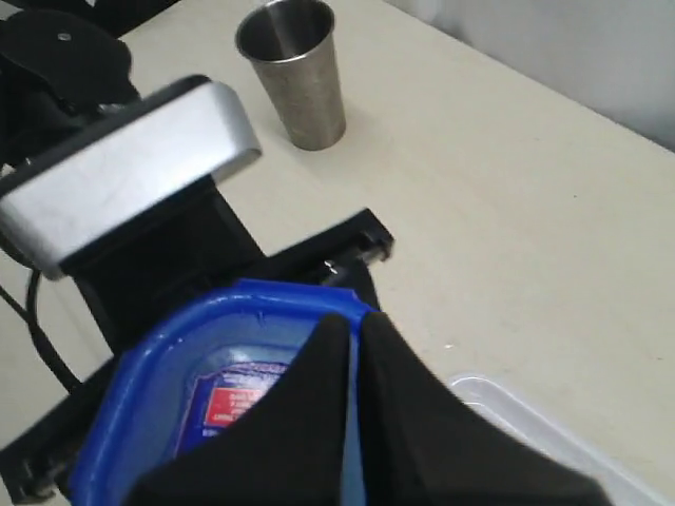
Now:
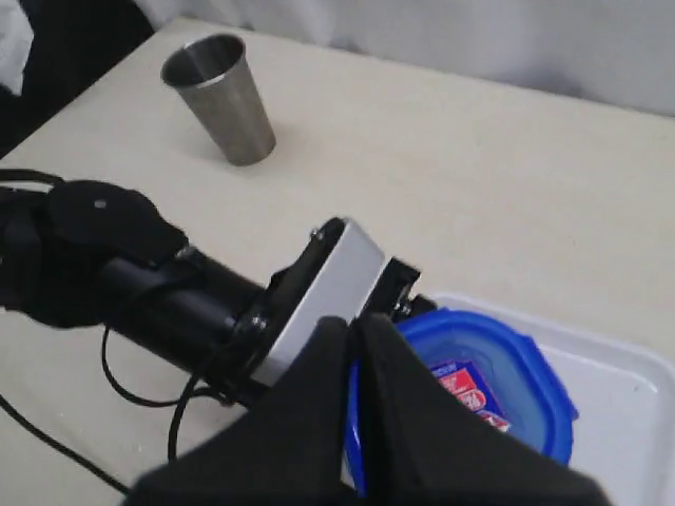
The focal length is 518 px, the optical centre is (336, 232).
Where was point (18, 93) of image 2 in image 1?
[92, 4]
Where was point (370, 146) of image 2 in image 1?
[449, 163]
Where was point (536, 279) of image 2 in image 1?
[600, 388]
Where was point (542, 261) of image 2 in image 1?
[613, 368]
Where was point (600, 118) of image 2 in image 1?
out of view
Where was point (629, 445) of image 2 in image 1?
out of view
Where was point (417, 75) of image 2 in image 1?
[524, 86]
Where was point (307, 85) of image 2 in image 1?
[396, 68]
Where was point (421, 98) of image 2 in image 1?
[522, 118]
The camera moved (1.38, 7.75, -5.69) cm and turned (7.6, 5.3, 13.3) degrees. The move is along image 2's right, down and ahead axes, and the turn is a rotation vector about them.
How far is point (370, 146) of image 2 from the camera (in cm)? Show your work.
In image 1: (449, 163)
Lens distortion: small
Without the rotation = (449, 163) rotated by (-7.6, -5.3, -13.3) degrees = (389, 214)
Disparity in y = 214 − 146 = 68 px
Pixels from centre = 214 − 232 = -18 px
Depth = (focal length × move down − pixels from centre × move ahead) ÷ disparity = (518 × 7.75 − (-18) × (-5.69)) ÷ 68 = (4014.5 − 102.42) ÷ 68 = 3912.08 ÷ 68 = 57.5 cm
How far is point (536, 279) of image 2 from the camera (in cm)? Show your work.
In image 1: (600, 388)
Lens distortion: small
Without the rotation = (600, 388) rotated by (-7.6, -5.3, -13.3) degrees = (588, 396)
Disparity in y = 396 − 279 = 117 px
Pixels from centre = 396 − 232 = 164 px
Depth = (focal length × move down − pixels from centre × move ahead) ÷ disparity = (518 × 7.75 − 164 × (-5.69)) ÷ 117 = (4014.5 − (-933.16)) ÷ 117 = 4947.66 ÷ 117 = 42.3 cm
